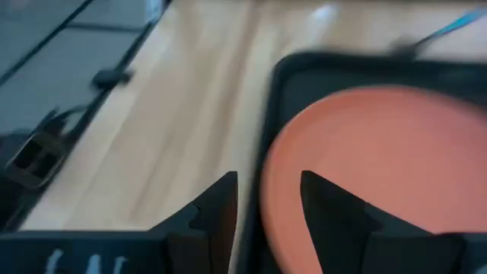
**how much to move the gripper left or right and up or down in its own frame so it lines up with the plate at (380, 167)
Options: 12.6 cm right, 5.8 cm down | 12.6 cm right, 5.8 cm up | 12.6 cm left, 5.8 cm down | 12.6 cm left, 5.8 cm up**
12.6 cm right, 5.8 cm down

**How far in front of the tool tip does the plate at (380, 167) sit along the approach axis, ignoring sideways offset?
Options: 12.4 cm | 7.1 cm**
12.4 cm

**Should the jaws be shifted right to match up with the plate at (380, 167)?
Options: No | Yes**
Yes

